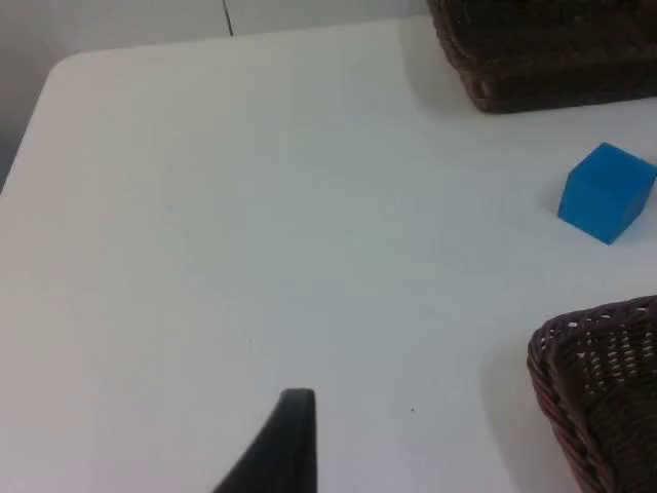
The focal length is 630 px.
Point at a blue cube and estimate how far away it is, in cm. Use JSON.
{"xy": [608, 187], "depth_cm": 47.8}
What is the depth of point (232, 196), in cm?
57.8
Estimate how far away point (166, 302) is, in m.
0.505
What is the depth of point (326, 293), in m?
0.498
